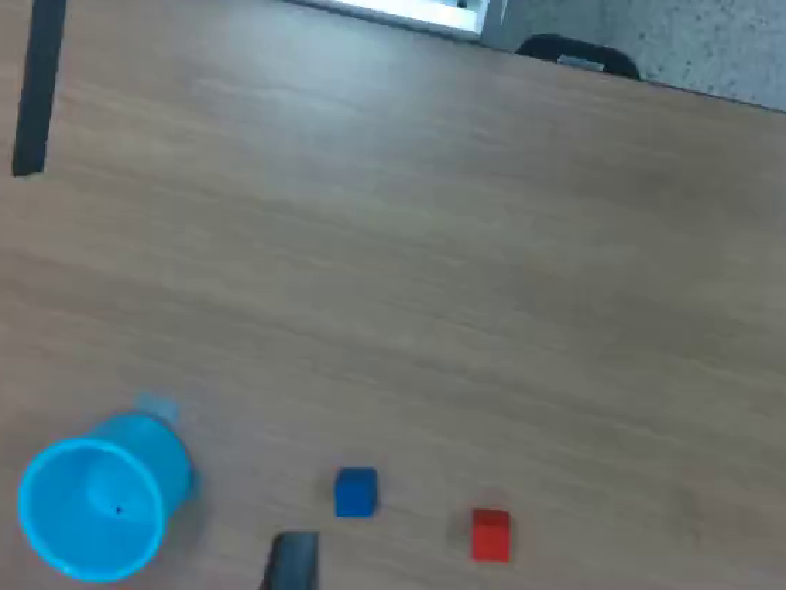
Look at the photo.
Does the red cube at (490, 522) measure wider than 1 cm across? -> Yes.
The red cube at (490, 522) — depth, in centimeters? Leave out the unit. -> 59.2
